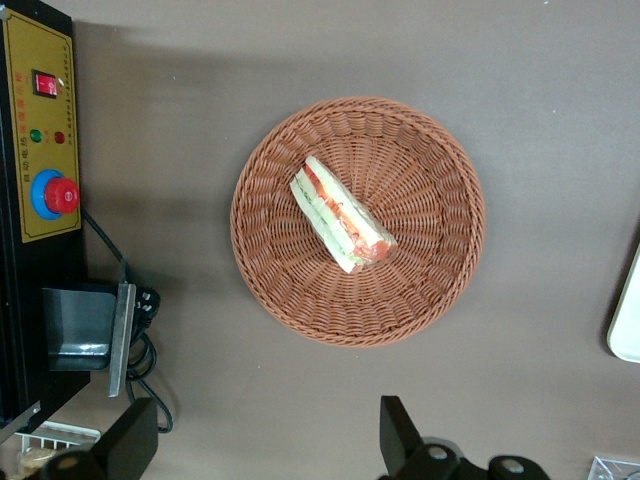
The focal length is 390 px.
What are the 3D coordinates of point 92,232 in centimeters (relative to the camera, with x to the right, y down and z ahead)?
(-31.4, -1.7, 52.6)

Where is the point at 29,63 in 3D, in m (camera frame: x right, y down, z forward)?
(-0.307, -0.190, 0.404)

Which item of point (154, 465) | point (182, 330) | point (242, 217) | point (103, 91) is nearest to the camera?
point (242, 217)

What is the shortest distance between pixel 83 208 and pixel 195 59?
0.25 m

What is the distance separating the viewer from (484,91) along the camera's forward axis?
1.515 feet

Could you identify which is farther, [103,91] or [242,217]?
[103,91]

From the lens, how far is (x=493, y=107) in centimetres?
46.5

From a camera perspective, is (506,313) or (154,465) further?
(154,465)

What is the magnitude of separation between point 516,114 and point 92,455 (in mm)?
513

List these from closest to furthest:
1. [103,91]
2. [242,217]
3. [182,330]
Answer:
[242,217] → [103,91] → [182,330]

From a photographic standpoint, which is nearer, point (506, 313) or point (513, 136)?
point (513, 136)

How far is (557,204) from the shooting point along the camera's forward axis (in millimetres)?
484

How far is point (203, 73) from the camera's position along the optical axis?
476 mm

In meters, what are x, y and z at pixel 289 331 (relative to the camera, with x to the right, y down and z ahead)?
(-0.046, 0.121, 0.540)

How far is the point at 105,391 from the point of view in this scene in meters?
0.58

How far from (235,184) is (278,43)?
0.18m

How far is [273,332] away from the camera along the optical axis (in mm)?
542

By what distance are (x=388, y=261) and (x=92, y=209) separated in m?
0.40

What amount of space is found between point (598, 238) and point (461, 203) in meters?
0.20

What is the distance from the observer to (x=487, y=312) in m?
0.52

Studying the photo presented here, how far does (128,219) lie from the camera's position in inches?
20.44

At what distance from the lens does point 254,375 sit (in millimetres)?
559

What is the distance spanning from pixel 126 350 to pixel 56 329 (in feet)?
0.28
